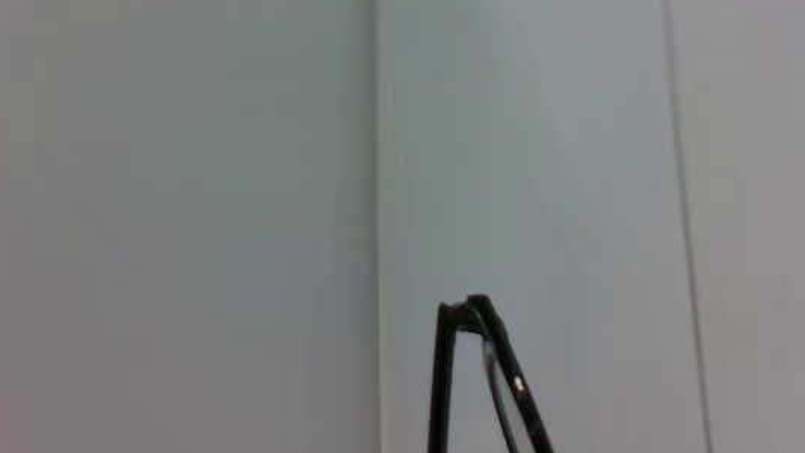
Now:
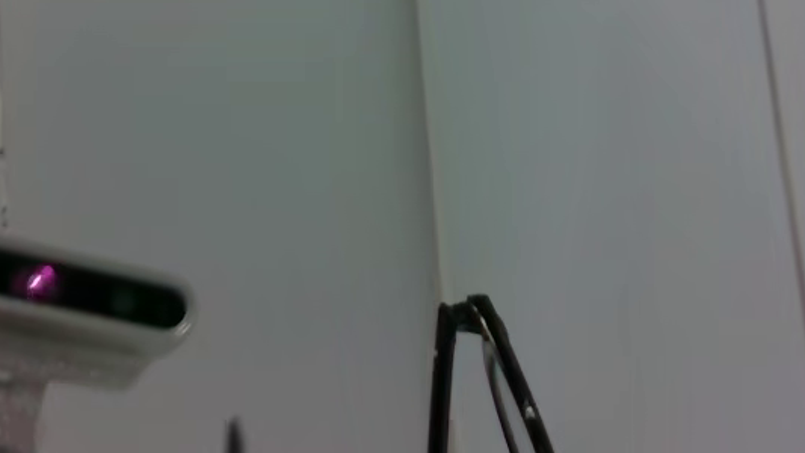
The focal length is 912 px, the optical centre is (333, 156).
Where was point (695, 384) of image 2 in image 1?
out of view
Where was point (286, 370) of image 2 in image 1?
out of view
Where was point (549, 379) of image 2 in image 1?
out of view
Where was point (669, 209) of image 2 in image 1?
[603, 393]
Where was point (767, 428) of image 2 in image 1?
out of view
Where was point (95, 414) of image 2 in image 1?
out of view
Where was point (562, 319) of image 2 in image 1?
out of view
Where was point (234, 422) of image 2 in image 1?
out of view
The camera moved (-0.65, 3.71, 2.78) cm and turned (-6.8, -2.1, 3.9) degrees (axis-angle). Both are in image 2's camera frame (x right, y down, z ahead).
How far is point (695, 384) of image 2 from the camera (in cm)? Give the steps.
Match in image 1: out of view, so can't triangulate
Estimated depth ≈ 57.0 cm
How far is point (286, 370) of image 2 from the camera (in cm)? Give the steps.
Match in image 1: out of view, so can't triangulate
Estimated depth ≈ 76.9 cm
